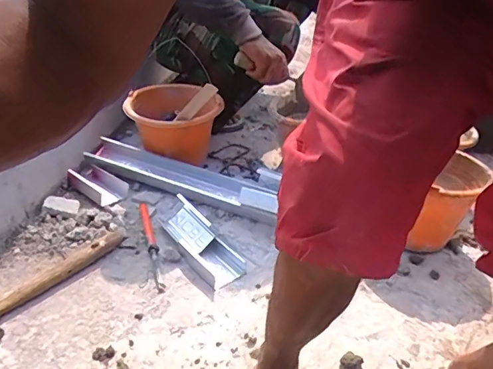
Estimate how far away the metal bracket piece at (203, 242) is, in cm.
94.7
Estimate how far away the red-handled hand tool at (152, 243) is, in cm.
94.0
